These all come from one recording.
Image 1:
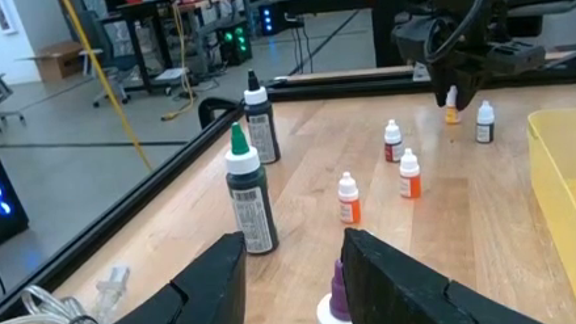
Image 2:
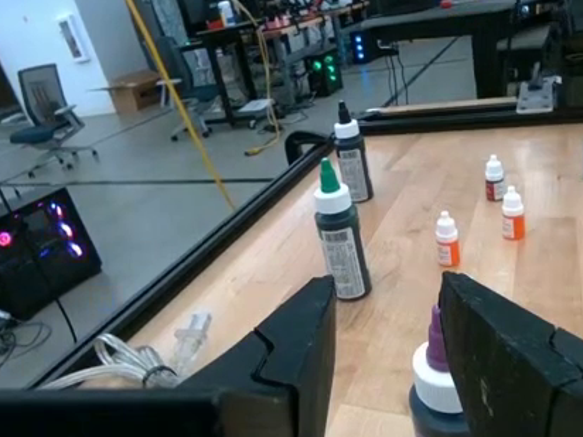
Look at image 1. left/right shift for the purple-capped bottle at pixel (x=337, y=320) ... 33 mm to the right
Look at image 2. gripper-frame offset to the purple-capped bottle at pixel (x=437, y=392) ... 34 mm to the right / 98 mm down / 72 mm forward
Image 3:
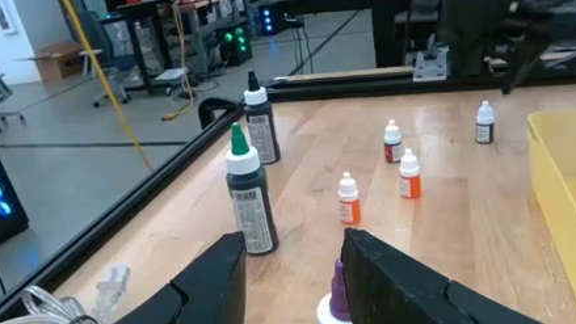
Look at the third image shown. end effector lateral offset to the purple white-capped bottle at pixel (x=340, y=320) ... 35 mm to the right
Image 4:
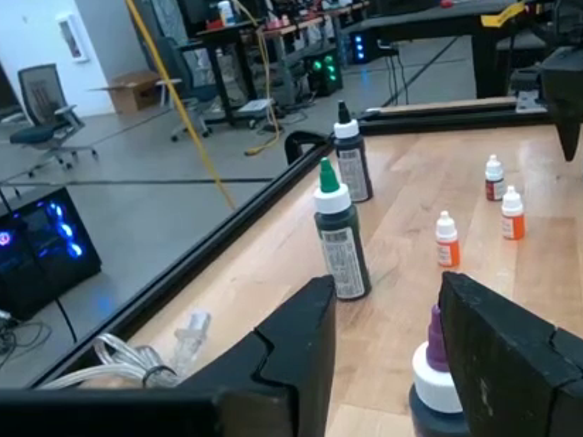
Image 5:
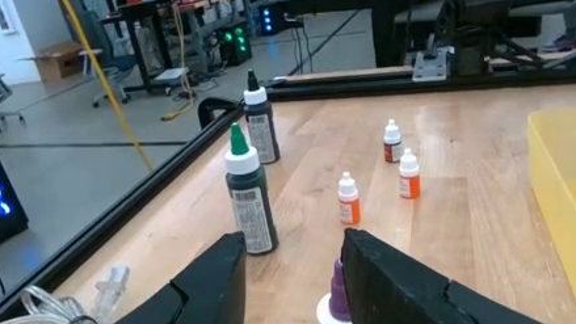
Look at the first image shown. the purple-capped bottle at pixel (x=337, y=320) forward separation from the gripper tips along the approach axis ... 78 mm
